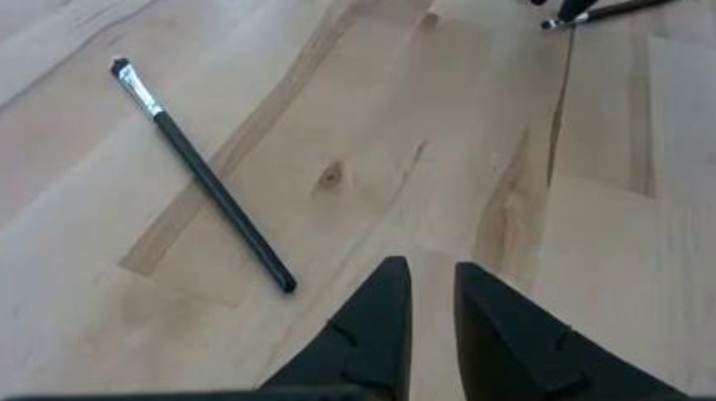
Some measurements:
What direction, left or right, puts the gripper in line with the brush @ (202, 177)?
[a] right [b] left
b

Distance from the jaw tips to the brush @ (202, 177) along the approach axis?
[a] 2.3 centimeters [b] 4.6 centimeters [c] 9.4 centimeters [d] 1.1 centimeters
c

